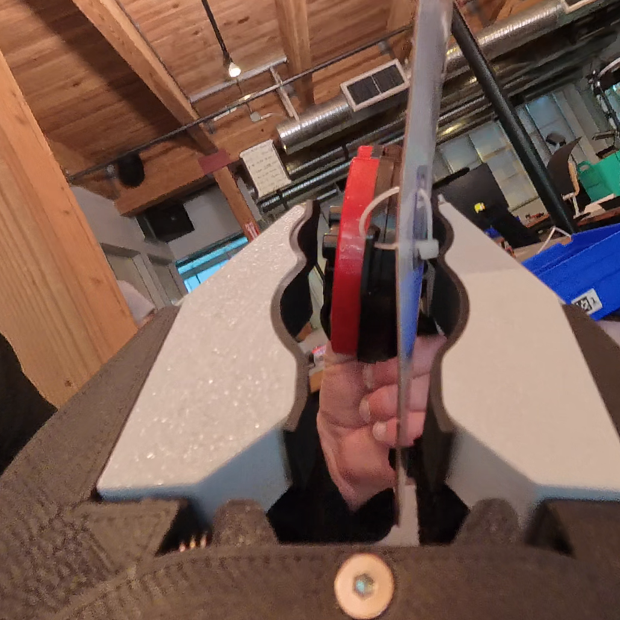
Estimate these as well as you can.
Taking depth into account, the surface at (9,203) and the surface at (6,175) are 4.8 centimeters apart.
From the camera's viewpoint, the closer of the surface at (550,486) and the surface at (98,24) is the surface at (550,486).
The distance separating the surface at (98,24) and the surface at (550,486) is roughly 359.5 centimeters.
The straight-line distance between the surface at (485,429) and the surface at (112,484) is 5.1 centimeters.
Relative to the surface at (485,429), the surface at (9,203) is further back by 80.9 centimeters.
